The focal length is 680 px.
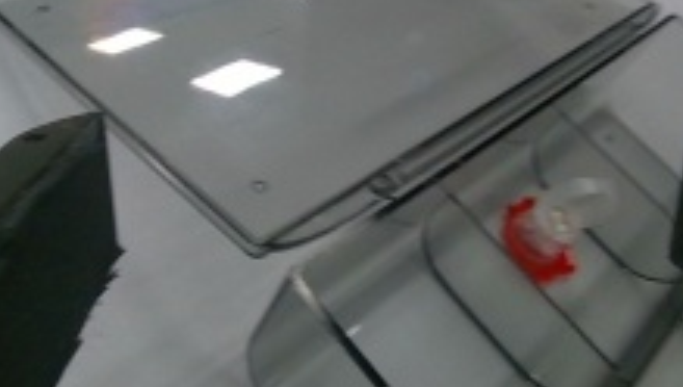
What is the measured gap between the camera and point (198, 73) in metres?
0.197

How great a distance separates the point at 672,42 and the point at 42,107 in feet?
0.655

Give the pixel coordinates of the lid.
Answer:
[288,57]

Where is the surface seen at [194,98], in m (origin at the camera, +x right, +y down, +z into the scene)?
(-0.042, -0.027, 0.191)

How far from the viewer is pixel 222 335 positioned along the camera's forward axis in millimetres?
157

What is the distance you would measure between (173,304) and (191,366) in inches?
0.59

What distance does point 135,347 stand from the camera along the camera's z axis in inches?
5.83

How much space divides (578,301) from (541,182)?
1.64 inches

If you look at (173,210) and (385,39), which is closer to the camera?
(173,210)

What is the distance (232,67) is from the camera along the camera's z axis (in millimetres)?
203

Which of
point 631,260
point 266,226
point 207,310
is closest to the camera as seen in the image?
point 266,226

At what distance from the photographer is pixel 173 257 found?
0.533 ft

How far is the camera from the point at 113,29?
7.66 inches

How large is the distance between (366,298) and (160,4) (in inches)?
4.37

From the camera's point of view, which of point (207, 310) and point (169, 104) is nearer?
point (207, 310)

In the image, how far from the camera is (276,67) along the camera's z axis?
0.687ft

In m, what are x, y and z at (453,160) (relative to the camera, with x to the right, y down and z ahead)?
(0.024, -0.007, 0.148)

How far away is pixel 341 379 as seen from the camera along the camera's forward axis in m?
0.119
